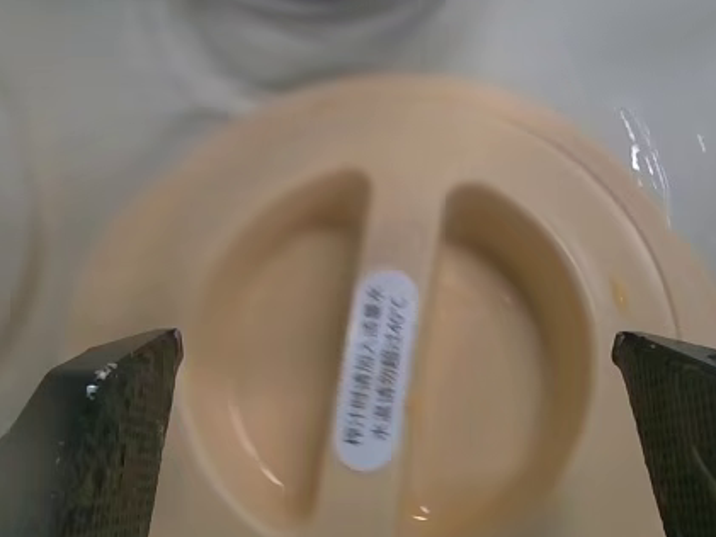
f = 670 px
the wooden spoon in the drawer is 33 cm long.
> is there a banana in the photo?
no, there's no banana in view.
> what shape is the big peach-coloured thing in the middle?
it's round, like a disc.
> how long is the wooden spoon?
the wooden spoon is 33 cm long.
> How far off is the pale-orange lid at (392,412) from whoever took this picture? Give it in inches. Leave out the unit.
4.9
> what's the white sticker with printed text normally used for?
giving instructions or warnings
